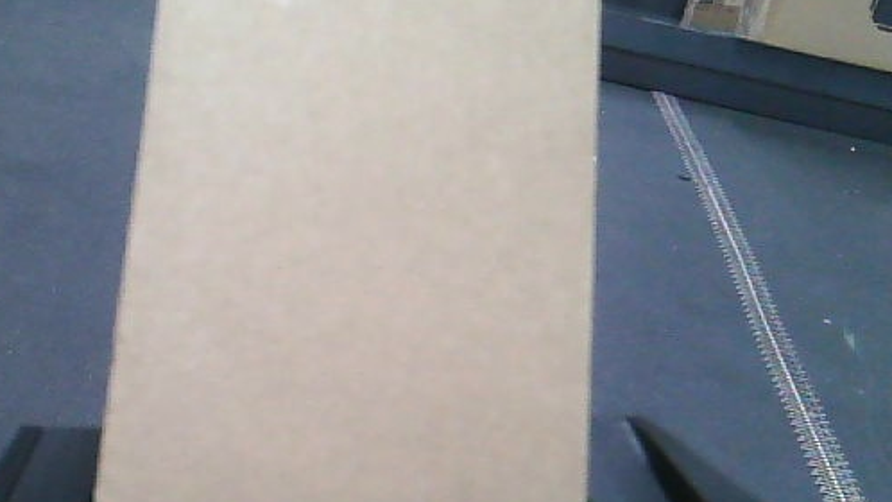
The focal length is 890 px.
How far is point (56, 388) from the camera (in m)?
0.482
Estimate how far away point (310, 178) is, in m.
0.086
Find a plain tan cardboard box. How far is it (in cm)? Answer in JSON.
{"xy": [343, 493], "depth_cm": 8.1}
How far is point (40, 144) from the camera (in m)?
0.691
